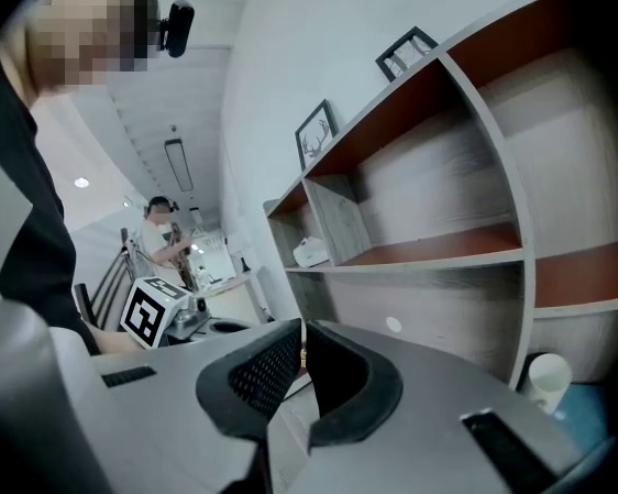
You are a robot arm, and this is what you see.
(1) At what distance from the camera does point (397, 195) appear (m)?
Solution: I'd say 0.313 meters.
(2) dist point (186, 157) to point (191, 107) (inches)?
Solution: roughly 34.9 inches
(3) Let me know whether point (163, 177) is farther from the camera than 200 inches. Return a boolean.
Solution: False
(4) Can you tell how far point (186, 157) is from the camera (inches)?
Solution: About 74.9 inches from the camera.
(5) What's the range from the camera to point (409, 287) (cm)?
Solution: Somewhere near 34.7 centimeters.
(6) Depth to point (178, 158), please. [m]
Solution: Somewhere near 1.506 meters.
